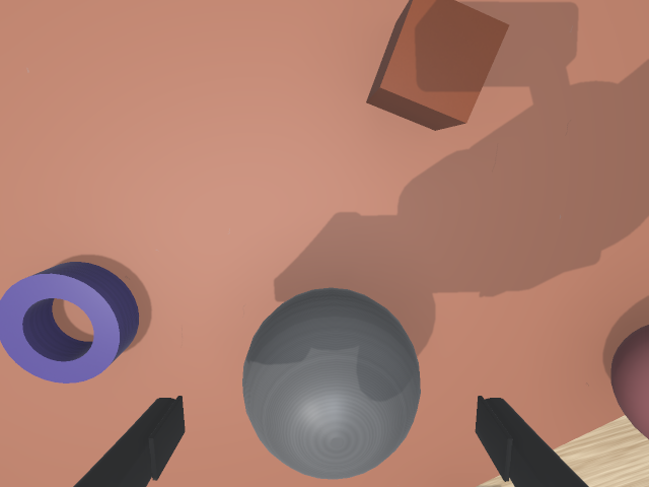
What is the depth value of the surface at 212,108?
0.162 m
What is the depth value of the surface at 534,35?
0.159 m
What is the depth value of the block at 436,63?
0.128 m
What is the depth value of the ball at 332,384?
0.117 m
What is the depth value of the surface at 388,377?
0.123 m
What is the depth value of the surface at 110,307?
0.162 m
